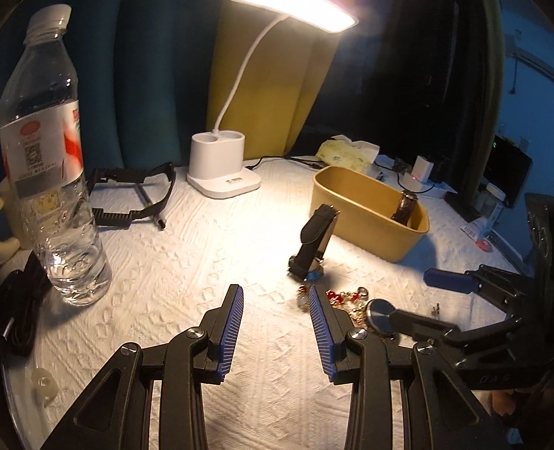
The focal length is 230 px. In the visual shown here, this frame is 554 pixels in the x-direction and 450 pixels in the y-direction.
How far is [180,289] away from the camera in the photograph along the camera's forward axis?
0.177 m

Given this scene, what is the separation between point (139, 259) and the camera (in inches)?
7.55

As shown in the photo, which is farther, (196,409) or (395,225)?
(395,225)

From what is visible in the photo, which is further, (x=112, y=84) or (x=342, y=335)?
(x=112, y=84)

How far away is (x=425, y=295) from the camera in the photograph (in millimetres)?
219

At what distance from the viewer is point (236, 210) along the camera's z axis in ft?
0.966

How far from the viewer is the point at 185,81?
30.4cm

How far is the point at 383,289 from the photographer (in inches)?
8.67

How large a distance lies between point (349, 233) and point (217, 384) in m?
0.240

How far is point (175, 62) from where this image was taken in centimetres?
26.7

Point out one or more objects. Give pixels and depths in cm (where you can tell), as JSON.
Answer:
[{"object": "white desk lamp", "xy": [221, 166], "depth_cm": 33.4}, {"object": "black-strap watch", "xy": [312, 244]}, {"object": "brown-strap watch", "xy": [404, 207], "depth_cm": 26.7}, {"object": "tan oval bin", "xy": [360, 218], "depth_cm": 25.2}, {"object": "water bottle", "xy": [50, 166]}]

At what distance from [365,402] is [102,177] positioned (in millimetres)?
378

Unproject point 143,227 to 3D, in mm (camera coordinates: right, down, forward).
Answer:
(-153, 2, 231)

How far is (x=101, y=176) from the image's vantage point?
260 millimetres

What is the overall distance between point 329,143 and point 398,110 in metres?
0.687

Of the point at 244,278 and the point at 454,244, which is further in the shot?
the point at 454,244

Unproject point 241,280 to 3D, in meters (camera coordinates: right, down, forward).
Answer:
(-0.032, 0.050, 0.202)

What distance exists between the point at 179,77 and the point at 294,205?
0.937 ft
